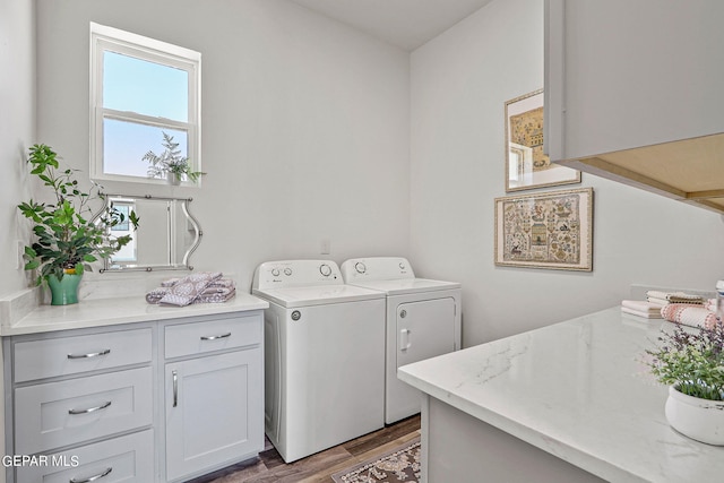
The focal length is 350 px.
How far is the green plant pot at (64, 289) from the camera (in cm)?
170.4
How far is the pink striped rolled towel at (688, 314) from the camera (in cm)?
132.0
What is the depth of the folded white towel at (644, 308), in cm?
149.5
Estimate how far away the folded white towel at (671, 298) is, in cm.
148.1
